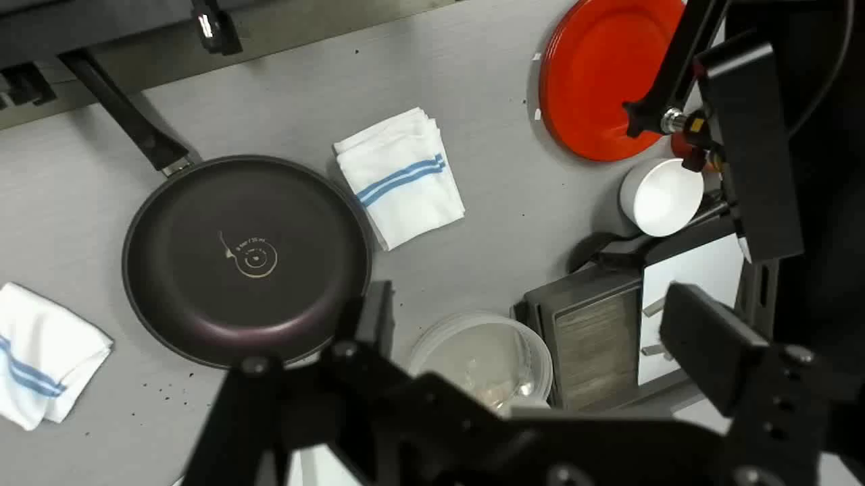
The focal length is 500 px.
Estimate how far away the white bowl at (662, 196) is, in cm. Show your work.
Real span ≈ 12.9 cm
Edge pixels: (628, 171), (692, 217)
Span in pixels = √((692 − 628)² + (217 − 171)²) = 79 px
Distance from the camera = focal length × real span / span in pixels = 500 × 12.9 / 79 = 81.6 cm
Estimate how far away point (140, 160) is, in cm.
61.7
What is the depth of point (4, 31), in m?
0.443
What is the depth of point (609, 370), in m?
0.893
